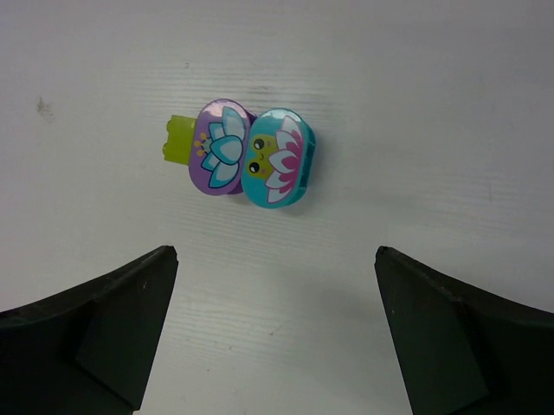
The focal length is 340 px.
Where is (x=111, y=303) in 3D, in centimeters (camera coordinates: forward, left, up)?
(9.4, 4.5, -2.7)

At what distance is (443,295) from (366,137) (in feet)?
0.509

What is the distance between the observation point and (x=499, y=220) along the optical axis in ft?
0.685

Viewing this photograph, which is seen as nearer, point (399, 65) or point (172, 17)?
point (399, 65)

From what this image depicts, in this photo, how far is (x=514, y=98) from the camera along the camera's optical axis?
20.3 cm

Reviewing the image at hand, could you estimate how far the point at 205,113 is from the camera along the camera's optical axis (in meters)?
0.221

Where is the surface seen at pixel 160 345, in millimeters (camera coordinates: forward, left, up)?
(275, 92, -113)

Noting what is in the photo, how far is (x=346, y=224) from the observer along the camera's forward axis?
0.763 feet

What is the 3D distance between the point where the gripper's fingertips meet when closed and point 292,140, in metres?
0.085

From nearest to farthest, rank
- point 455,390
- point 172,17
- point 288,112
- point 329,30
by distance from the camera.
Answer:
point 455,390 < point 288,112 < point 329,30 < point 172,17

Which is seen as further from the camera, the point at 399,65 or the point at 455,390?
the point at 399,65

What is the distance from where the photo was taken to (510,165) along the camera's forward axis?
0.675 feet

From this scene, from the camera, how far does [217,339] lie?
10.31 inches

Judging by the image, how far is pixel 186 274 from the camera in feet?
0.871

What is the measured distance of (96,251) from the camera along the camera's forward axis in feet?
0.938

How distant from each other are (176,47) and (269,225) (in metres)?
0.152

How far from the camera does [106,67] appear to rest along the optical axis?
0.273 meters

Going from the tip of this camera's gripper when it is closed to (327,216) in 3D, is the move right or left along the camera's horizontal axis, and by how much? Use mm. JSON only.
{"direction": "right", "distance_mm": 37}

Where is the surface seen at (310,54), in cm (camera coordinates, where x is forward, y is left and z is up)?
(23.2, -2.5, 10.4)

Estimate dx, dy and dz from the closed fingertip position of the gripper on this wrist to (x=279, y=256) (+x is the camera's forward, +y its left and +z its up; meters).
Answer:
(0.097, -0.004, -0.015)

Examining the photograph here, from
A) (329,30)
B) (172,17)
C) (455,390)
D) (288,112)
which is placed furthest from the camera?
(172,17)

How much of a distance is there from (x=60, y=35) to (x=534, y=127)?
35.9 cm

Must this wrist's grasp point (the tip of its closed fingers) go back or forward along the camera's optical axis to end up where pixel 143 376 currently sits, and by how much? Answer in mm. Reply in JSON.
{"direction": "back", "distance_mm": 34}

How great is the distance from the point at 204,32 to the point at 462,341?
0.833 feet

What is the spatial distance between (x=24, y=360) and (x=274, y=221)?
0.189m

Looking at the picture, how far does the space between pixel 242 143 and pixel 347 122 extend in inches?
2.84
